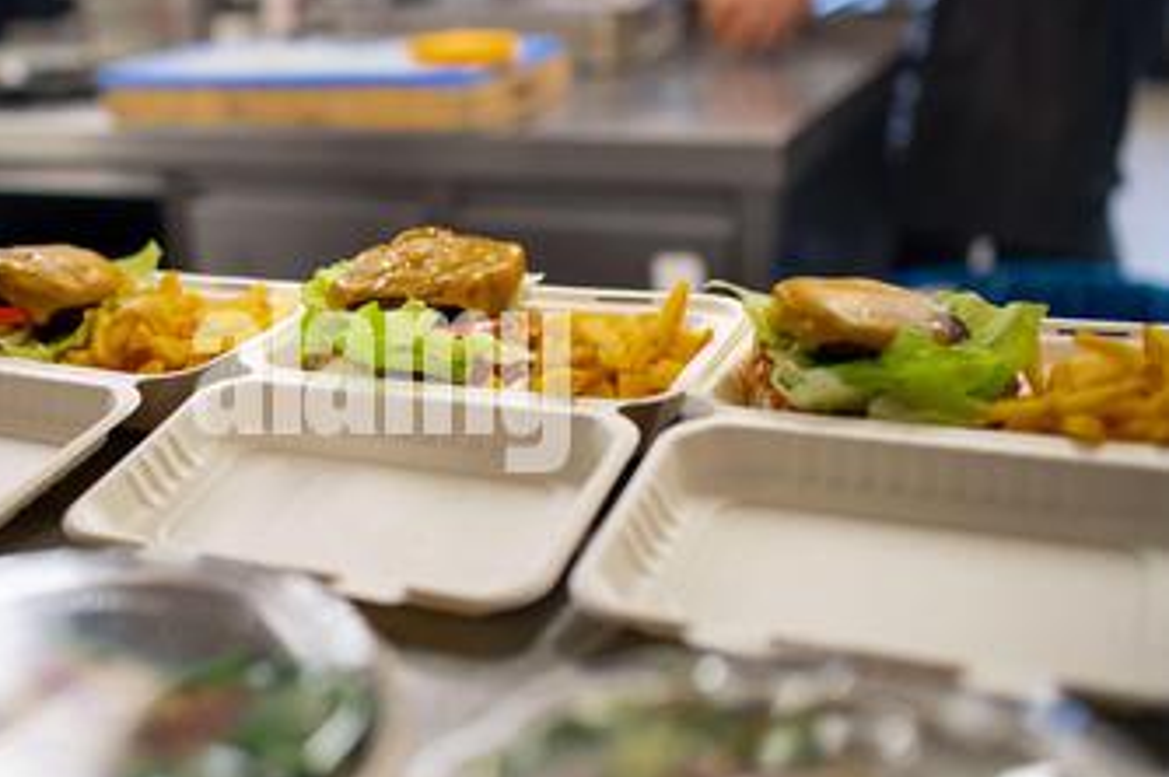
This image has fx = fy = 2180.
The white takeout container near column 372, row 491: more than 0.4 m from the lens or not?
yep
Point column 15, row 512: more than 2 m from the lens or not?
nope
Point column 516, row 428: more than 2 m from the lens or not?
nope
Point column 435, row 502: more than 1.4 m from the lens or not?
nope
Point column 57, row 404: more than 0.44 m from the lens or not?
yep
